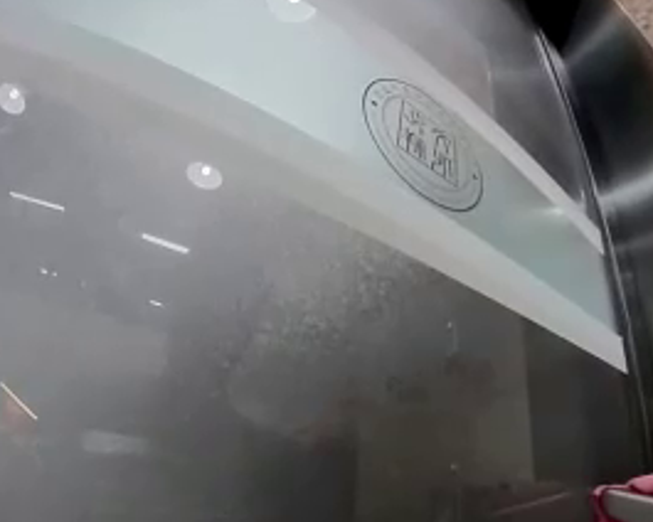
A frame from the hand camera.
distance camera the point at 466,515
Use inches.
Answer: 6.5
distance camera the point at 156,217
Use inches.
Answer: 6.5
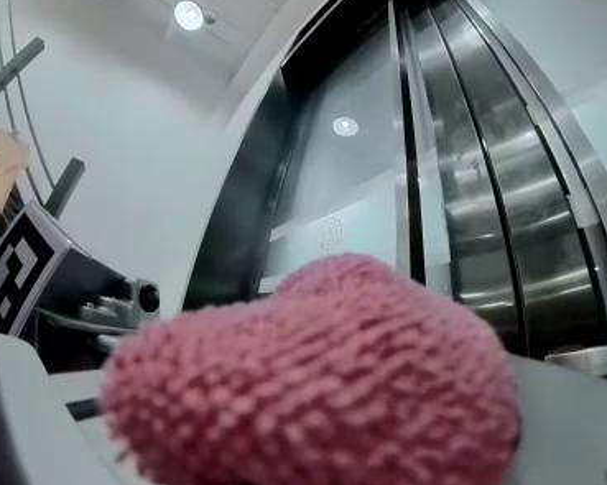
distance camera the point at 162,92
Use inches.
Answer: 152.8
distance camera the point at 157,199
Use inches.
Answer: 142.4
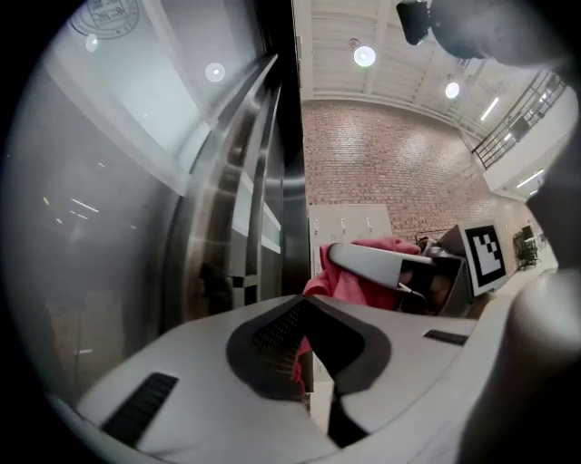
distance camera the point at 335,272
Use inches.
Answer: 5.9
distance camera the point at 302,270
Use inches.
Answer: 43.9
